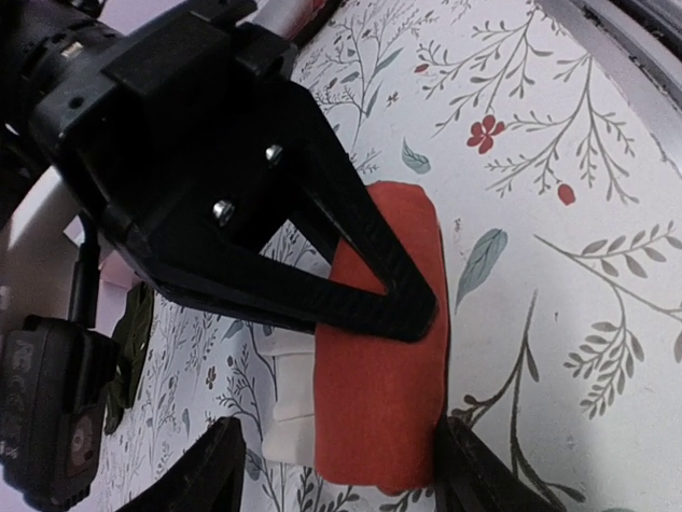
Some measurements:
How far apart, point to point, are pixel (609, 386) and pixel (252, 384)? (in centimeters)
approx. 17.6 cm
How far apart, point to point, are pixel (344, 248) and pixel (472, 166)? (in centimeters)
approx. 6.7 cm
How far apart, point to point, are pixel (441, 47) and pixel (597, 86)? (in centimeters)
approx. 10.7 cm
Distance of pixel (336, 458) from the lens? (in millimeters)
approx. 91 mm
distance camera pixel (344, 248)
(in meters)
approx. 0.112 m
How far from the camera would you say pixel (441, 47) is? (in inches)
approx. 7.2 in
